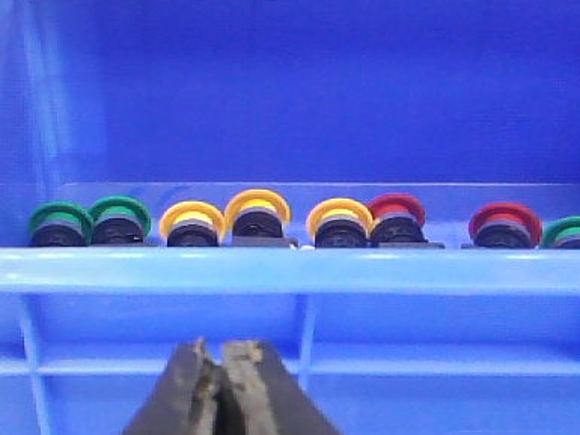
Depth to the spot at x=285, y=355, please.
7.3 inches
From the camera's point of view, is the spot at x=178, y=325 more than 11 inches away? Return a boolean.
False
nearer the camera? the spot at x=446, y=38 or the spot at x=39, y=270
The spot at x=39, y=270
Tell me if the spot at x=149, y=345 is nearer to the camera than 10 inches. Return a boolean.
True
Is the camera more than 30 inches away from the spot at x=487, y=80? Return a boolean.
False
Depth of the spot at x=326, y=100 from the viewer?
18.9 inches
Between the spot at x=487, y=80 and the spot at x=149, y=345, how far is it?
14.4 inches
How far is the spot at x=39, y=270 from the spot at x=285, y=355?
2.5 inches
